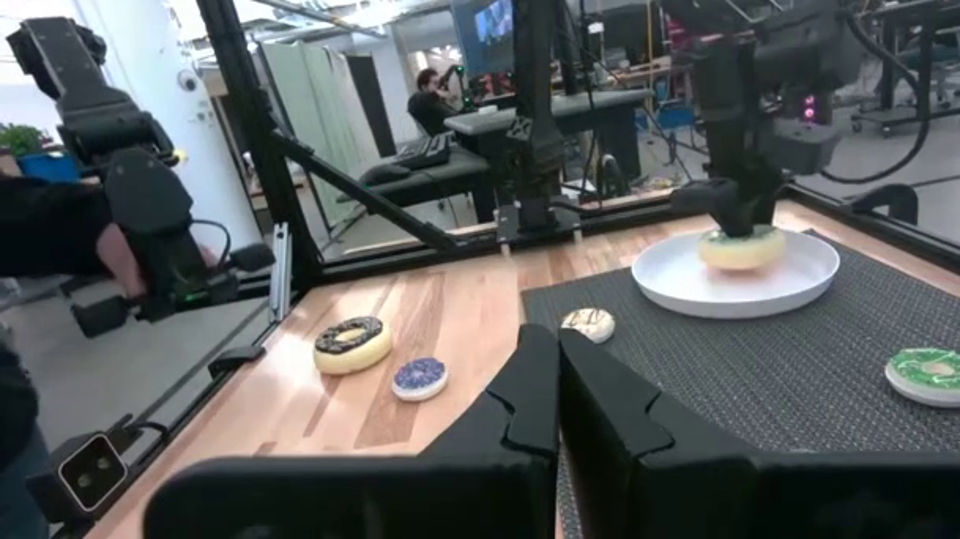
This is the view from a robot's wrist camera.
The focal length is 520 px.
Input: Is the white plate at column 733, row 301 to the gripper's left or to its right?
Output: Right.
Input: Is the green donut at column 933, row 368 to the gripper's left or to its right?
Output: Right.
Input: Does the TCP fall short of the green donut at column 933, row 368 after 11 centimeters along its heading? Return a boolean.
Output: True
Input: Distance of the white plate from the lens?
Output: Approx. 44.4 centimeters.
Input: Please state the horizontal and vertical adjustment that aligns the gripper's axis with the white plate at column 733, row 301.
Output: Right 18.2 centimeters / down 13.5 centimeters.
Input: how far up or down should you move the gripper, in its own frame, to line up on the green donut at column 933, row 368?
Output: Down 12.3 centimeters.
